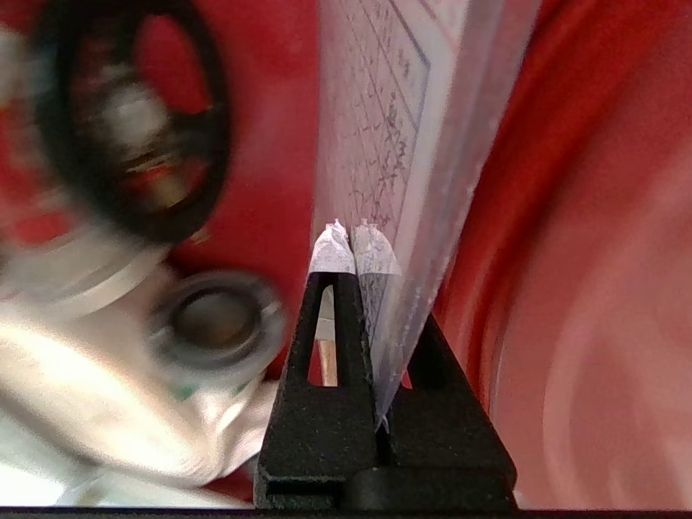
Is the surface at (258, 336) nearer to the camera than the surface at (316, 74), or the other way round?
surface at (316, 74)

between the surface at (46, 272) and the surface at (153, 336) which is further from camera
surface at (153, 336)

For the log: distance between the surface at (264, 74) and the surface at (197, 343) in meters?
0.198

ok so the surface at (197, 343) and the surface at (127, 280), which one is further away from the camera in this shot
surface at (197, 343)

